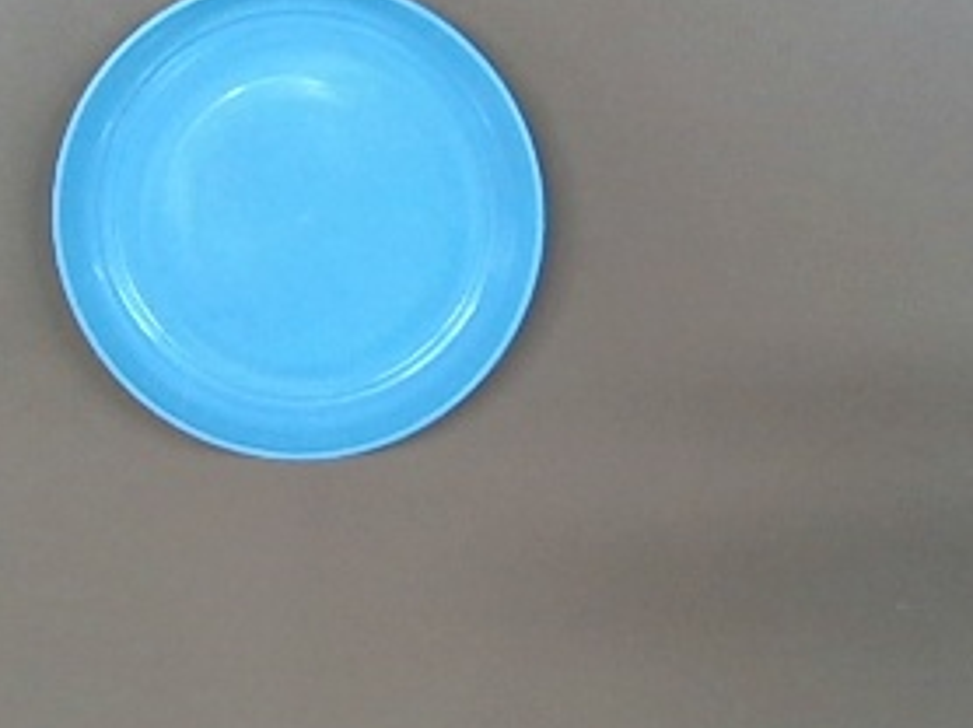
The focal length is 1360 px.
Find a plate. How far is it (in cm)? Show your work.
Location: (299, 187)
Endpoints: (54, 215), (544, 215)
Span in the image = 544 - 54 = 490 px
Actual span ≈ 20.1 cm
Distance = focal length × actual span / span in the image = 1360 × 20.1 / 490 = 55.8 cm
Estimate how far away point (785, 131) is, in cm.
57.5
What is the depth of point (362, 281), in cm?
57.4
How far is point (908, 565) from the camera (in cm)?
61.4
